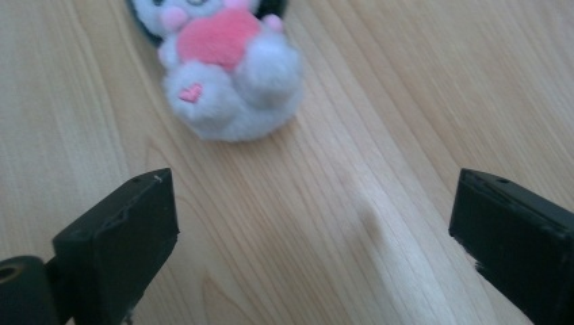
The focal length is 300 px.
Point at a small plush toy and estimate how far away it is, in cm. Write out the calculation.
Position in the image: (230, 60)
Edges: (167, 71), (301, 71)
Span in the image = 301 - 167 = 134 px
Actual span ≈ 5.1 cm
Distance from the camera = focal length · actual span / span in the image = 300 · 5.1 / 134 = 11.4 cm
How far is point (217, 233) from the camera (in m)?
0.138
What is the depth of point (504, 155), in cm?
14.6
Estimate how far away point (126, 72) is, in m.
0.158
